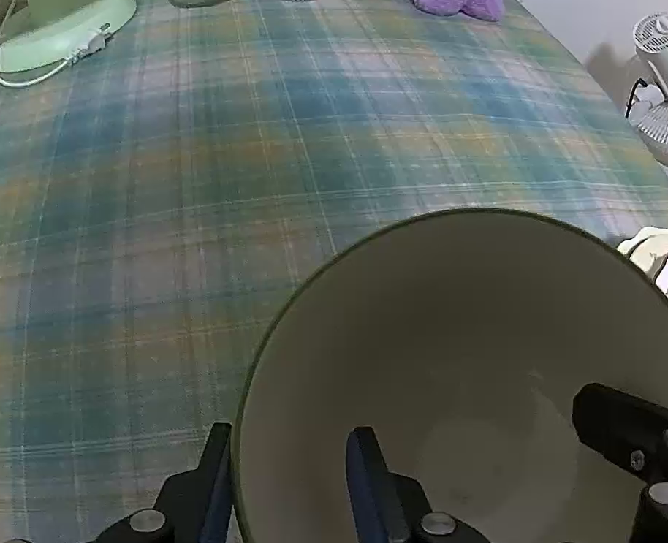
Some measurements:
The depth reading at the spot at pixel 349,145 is 11.7 inches.
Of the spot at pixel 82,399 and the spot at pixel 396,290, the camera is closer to the spot at pixel 396,290.
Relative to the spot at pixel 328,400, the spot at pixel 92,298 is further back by 3.7 inches.
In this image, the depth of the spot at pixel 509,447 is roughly 5.2 inches.
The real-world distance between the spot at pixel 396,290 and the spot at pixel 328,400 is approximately 1.5 inches.
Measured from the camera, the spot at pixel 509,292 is 5.1 inches away.
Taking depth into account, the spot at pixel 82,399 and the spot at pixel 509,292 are 7.5 inches apart.
